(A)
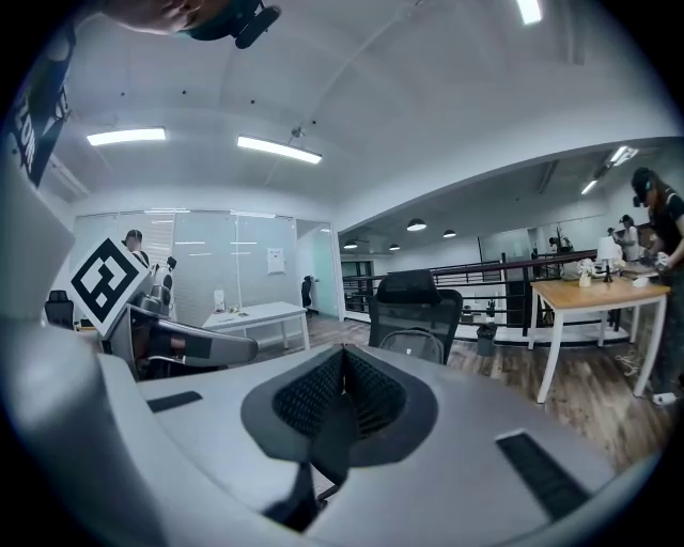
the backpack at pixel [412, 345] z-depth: 0.66 meters.
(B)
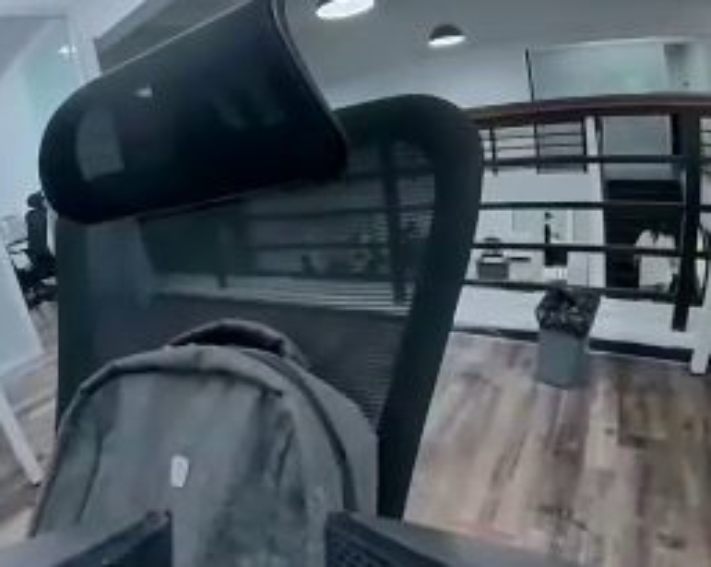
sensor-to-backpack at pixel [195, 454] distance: 0.27 meters.
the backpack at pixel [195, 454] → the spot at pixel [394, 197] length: 0.24 meters.
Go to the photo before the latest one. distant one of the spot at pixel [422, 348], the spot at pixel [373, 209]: The spot at pixel [373, 209].
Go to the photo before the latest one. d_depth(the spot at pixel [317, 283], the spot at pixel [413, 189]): 1.98 meters.
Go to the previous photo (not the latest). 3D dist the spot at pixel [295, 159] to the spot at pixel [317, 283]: 3.03 meters.
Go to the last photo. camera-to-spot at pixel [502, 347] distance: 1.87 meters.
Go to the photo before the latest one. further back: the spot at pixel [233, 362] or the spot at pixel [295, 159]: The spot at pixel [295, 159].
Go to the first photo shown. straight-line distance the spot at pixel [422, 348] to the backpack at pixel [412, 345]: 0.06 meters.
